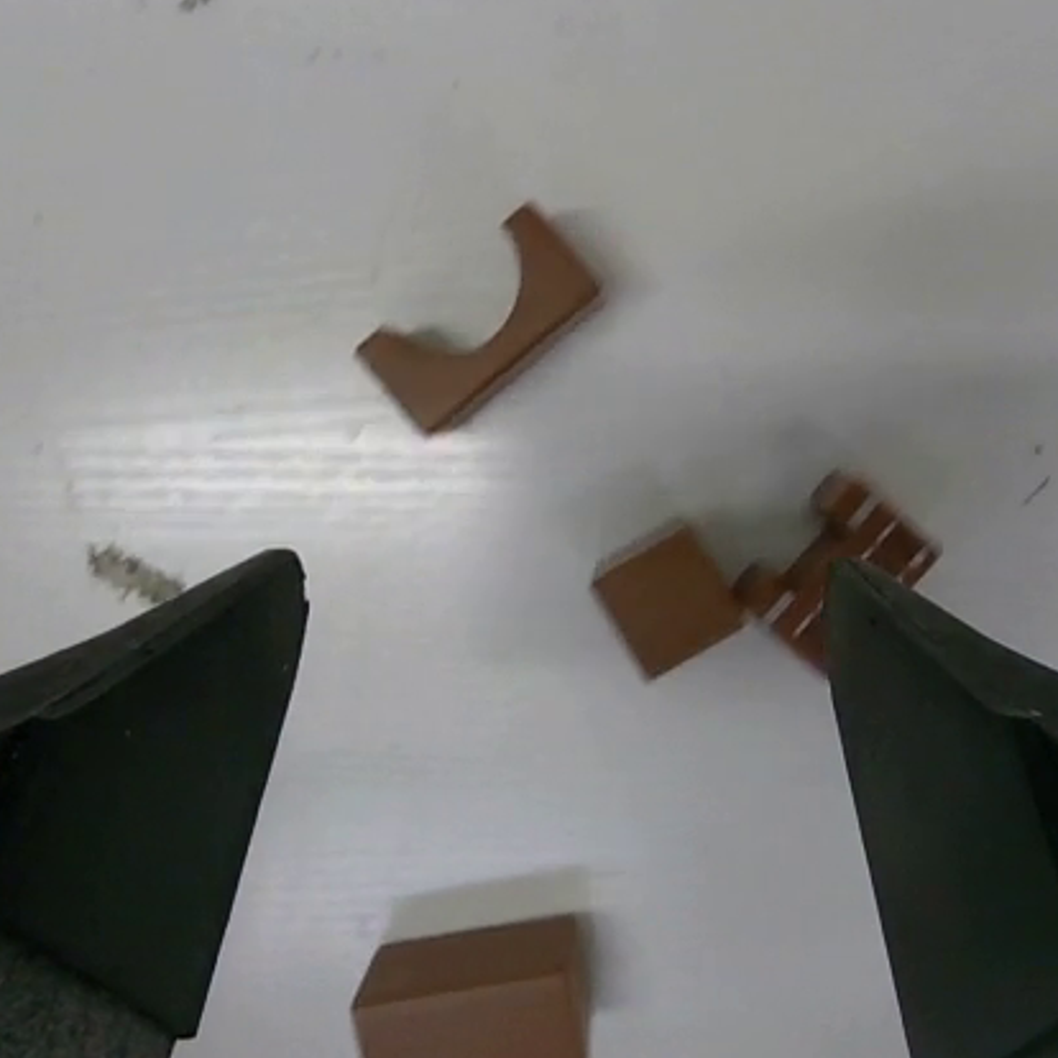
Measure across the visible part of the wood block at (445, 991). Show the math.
Real size ≈ 6.3 cm
Endpoints: (359, 991), (589, 991)
Size in the image = 589 − 359 = 230 px
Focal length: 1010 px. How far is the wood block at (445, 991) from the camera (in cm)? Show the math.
Depth = focal length × real size ÷ size in the image = 1010 × 6.3 ÷ 230 = 27.7 cm
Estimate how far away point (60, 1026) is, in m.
0.09
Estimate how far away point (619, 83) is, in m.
0.28
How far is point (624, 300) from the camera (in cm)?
28.0
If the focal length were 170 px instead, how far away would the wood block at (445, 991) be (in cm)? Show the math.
Depth = focal length × real size ÷ size in the image = 170 × 6.3 ÷ 230 = 4.7 cm
